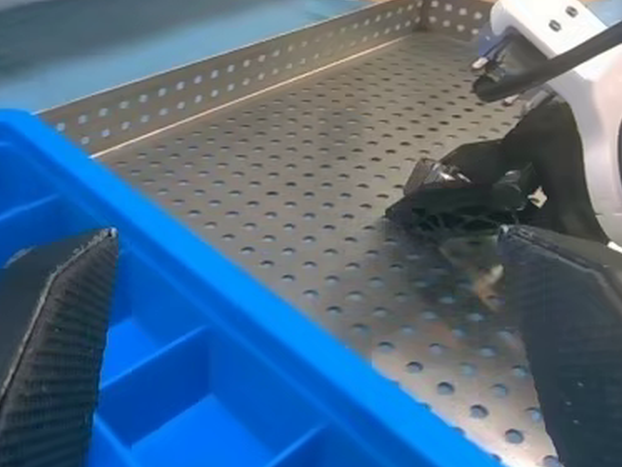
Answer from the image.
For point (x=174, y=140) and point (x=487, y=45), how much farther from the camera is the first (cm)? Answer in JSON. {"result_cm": 14.2}
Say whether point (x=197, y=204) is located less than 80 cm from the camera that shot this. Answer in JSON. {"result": true}
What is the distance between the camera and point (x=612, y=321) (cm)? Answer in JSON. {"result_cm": 7.9}
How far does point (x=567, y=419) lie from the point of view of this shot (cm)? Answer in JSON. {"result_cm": 8.9}
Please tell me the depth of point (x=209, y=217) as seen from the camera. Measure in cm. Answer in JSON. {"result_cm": 35.1}
